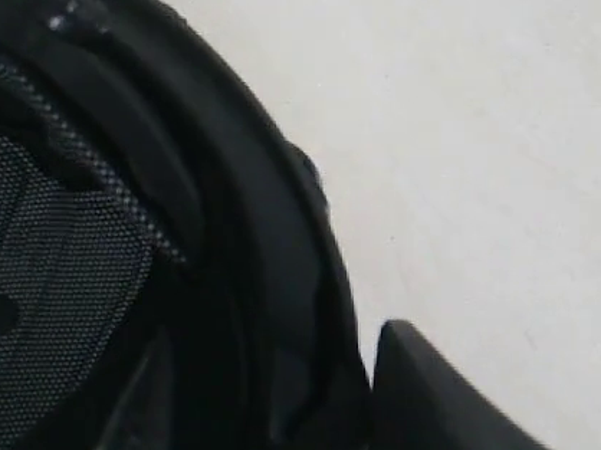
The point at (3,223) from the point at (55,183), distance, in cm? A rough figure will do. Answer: Around 2 cm.
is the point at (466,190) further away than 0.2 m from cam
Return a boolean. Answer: True
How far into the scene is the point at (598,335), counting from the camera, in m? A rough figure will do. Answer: 0.31 m from the camera.
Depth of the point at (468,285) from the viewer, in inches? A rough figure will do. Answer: About 12 in.
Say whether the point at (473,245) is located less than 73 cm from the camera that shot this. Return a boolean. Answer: True
